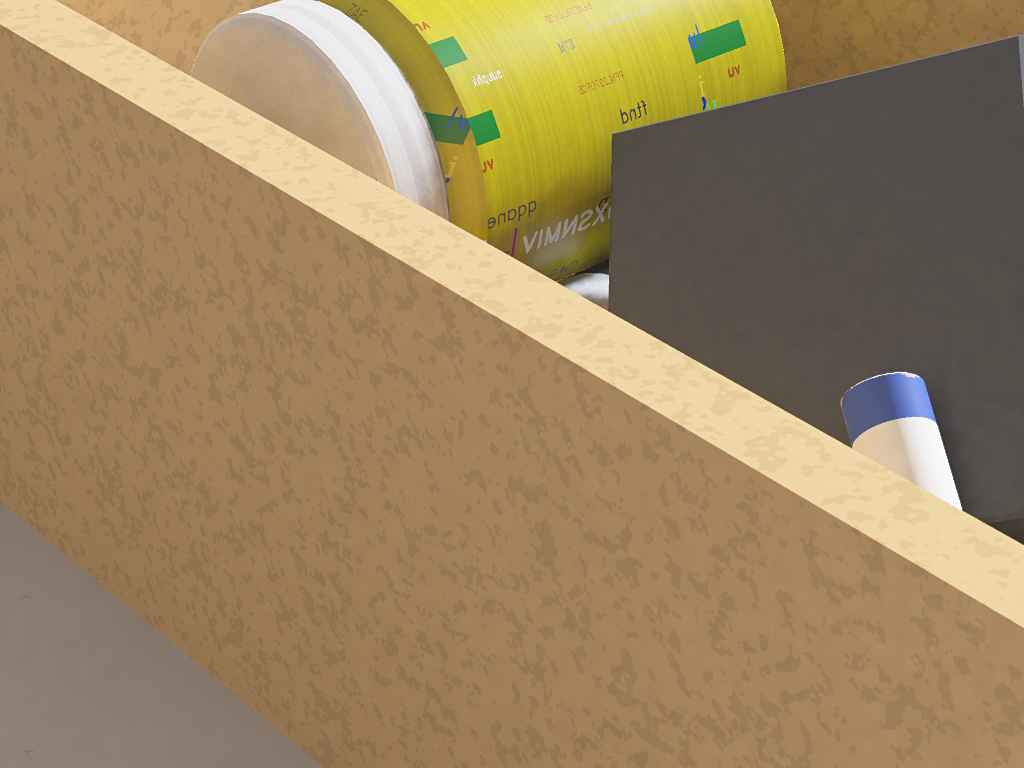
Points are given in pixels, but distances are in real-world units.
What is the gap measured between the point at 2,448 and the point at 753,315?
0.578ft

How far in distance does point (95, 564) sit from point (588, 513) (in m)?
0.171

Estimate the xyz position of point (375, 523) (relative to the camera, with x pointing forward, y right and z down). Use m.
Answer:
(0.406, -0.023, 0.024)

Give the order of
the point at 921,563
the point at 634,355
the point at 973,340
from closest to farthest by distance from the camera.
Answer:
the point at 921,563, the point at 634,355, the point at 973,340

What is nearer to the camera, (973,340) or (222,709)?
(973,340)

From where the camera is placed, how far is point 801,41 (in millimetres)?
553

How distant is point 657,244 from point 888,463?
0.076m

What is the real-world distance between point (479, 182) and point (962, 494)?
0.362 ft

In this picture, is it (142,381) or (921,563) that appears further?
(142,381)

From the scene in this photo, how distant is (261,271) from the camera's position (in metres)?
0.405

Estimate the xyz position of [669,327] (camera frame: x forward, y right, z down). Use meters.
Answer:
(0.433, 0.028, -0.010)

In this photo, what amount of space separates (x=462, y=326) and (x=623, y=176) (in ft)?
0.317

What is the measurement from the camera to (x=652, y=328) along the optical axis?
17.11 inches

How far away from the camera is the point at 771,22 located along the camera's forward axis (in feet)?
1.602

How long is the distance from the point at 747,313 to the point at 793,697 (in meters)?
0.106

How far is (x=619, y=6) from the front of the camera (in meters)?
0.468

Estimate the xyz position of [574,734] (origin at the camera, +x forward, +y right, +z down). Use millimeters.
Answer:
(383, 10, 56)

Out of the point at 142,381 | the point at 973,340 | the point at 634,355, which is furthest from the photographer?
the point at 142,381

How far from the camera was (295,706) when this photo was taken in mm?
452

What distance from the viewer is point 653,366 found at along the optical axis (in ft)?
1.140

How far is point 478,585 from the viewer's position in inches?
15.30

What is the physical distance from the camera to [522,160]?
17.70 inches
